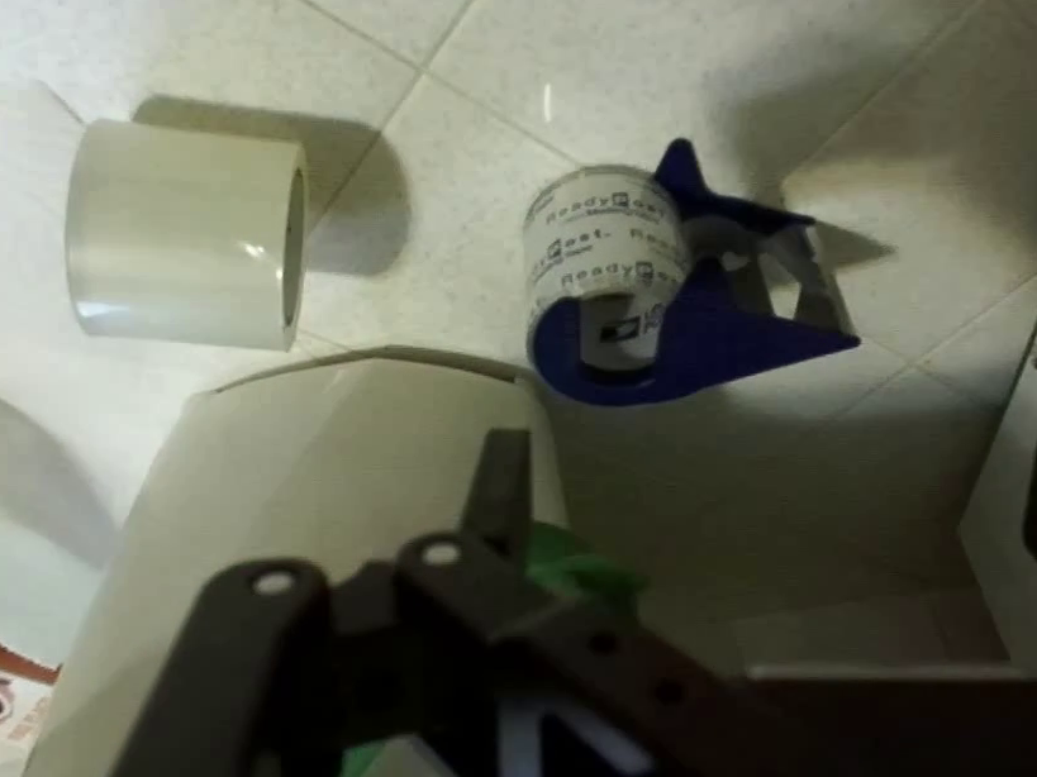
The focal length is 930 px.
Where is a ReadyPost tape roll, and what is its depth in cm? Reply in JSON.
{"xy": [186, 200], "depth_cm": 22.6}
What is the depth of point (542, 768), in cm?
9.9
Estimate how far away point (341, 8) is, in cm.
23.6
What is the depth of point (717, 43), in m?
0.25
